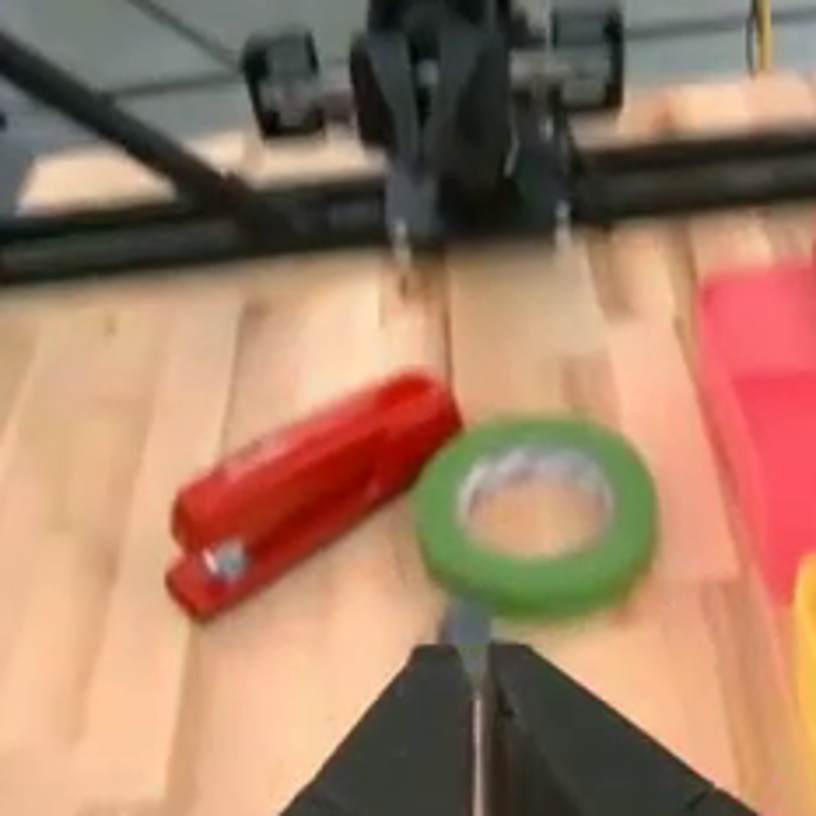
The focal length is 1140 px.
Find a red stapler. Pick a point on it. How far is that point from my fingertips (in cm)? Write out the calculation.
Where the fingertips would meet: pixel (477, 692), depth ≈ 10.9 cm
Red stapler: pixel (288, 492), depth ≈ 56.9 cm
Forward = object depth − fingertip depth = 56.9 − 10.9 = 46.0 cm
Right of the fingertips ≈ -5.0 cm
Down from the fingertips ≈ -2.2 cm
Straight-line distance = √(forward² + right² + down²) = √(46.0² + (-5.0)² + (-2.2)²) = 46.3 cm
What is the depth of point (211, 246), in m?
0.786
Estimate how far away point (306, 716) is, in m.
0.529
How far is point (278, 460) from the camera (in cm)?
56.4
